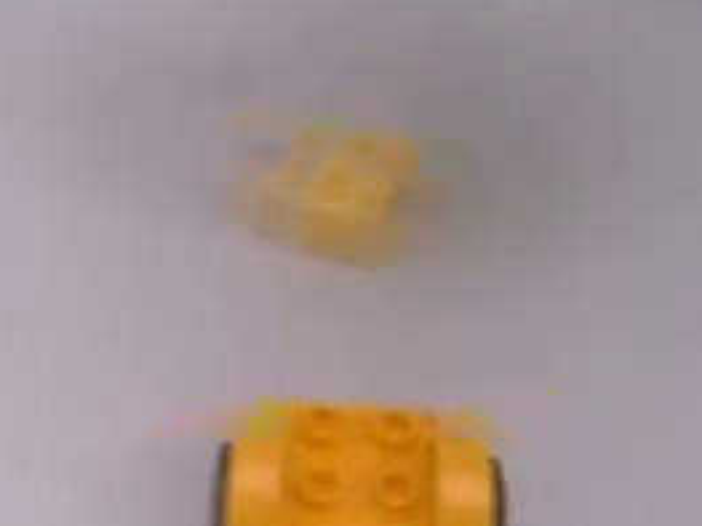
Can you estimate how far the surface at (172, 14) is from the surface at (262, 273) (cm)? ~13.2 cm
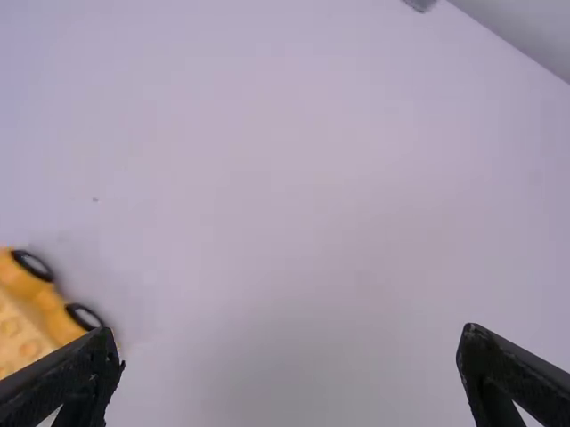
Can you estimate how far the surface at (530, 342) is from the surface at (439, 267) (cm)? ~7.7 cm
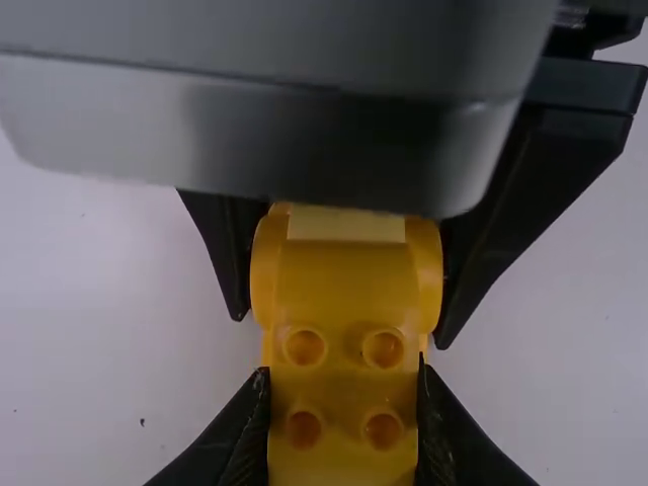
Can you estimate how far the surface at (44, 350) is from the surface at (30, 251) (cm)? ~3.8 cm
